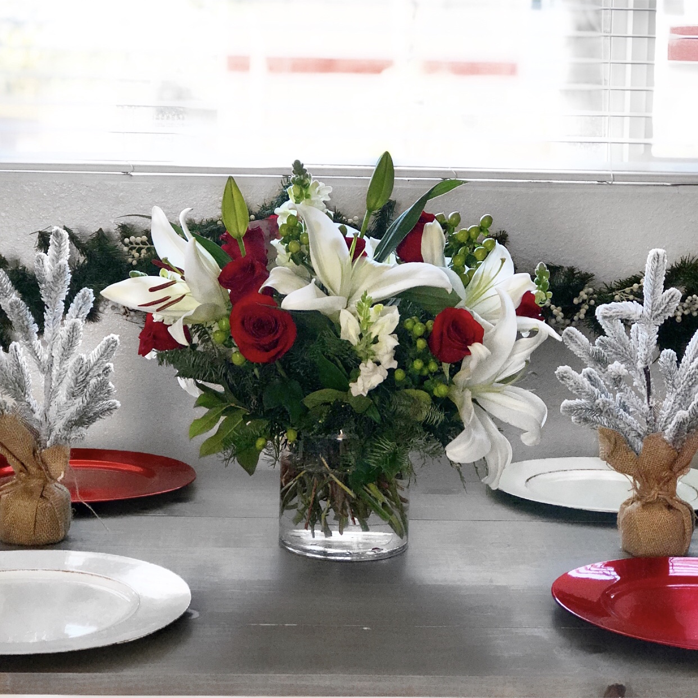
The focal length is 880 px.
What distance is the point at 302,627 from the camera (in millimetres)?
830

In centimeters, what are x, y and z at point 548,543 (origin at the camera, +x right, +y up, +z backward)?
(25, -24, -110)

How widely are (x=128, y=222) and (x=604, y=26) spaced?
0.89 m

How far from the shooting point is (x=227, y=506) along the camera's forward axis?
4.08 feet

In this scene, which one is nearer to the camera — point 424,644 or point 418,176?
point 424,644

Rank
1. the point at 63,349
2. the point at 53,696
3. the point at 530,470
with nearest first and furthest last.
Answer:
1. the point at 53,696
2. the point at 63,349
3. the point at 530,470

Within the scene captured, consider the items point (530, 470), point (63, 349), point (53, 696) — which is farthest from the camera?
point (530, 470)

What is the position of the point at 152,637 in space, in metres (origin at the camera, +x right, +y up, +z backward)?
(-0.18, -0.26, -0.79)

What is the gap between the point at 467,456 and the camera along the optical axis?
2.91 feet

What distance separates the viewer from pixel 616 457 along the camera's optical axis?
1.08m

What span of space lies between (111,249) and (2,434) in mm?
482

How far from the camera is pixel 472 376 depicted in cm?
92

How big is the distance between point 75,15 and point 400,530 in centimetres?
106

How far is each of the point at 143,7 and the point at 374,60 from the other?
0.41 meters

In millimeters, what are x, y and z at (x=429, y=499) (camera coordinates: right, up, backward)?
(119, -222, -1295)

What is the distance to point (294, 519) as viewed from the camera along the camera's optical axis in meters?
1.04

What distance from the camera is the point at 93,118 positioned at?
1.52 meters

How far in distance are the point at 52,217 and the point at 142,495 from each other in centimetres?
54

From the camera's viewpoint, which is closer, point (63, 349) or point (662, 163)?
point (63, 349)

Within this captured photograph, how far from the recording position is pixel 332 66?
1.53 meters

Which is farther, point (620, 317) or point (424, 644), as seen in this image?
point (620, 317)

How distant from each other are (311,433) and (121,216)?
0.67m

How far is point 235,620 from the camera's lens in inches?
33.2
